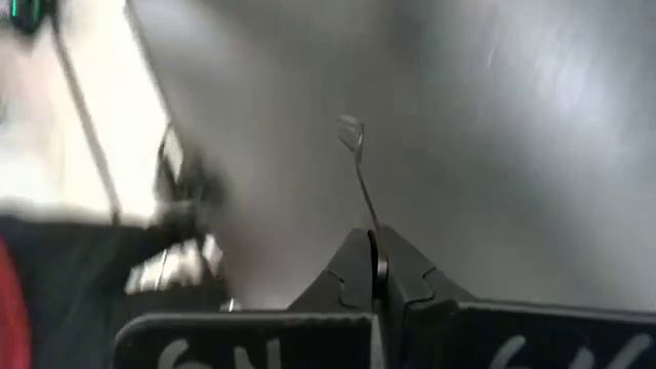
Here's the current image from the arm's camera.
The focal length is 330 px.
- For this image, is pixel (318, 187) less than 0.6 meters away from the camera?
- Yes.
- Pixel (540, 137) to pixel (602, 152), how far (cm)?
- Straight line: 4.0 centimeters.
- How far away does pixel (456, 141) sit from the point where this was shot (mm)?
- Roughly 286 millimeters from the viewpoint.
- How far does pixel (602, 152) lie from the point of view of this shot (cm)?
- I'd estimate 24.0 centimeters.
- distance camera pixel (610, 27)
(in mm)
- It's about 236 millimeters away.
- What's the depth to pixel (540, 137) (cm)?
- Somewhere near 25.7 centimeters.
